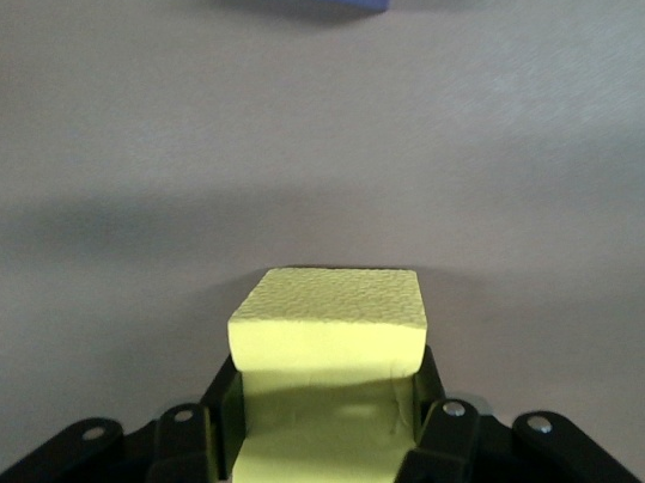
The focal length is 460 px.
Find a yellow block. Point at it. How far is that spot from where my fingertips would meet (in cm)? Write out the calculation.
Where the fingertips would meet: pixel (331, 366), depth ≈ 16.4 cm
Yellow block: pixel (328, 342), depth ≈ 12.9 cm
Forward = object depth - fingertip depth = 12.9 - 16.4 = -3.5 cm
Right of the fingertips ≈ 0.2 cm
Down from the fingertips ≈ -1.9 cm
Total distance = sqrt(forward^2 + right^2 + down^2) = sqrt((-3.5)^2 + 0.2^2 + (-1.9)^2) = 4.0 cm
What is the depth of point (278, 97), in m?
0.193
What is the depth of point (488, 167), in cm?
19.3
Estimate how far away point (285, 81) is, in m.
0.192
